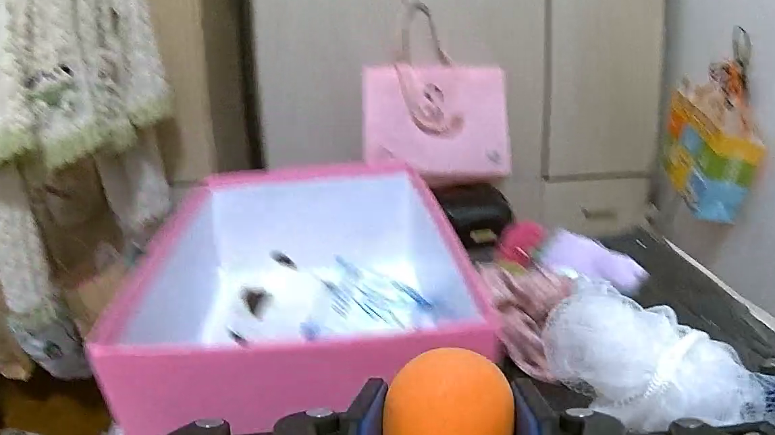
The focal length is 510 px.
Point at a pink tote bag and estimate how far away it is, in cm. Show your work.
Pixel: (439, 119)
Edge pixels: (363, 92), (505, 92)
Span in pixels = 505 - 363 = 142 px
True span ≈ 31.6 cm
Depth = focal length × true span / span in pixels = 510 × 31.6 / 142 = 113.5 cm
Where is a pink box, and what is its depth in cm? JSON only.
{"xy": [169, 366], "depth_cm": 20.6}
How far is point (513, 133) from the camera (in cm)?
123.3
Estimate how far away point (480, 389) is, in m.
0.13
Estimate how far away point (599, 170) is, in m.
1.33
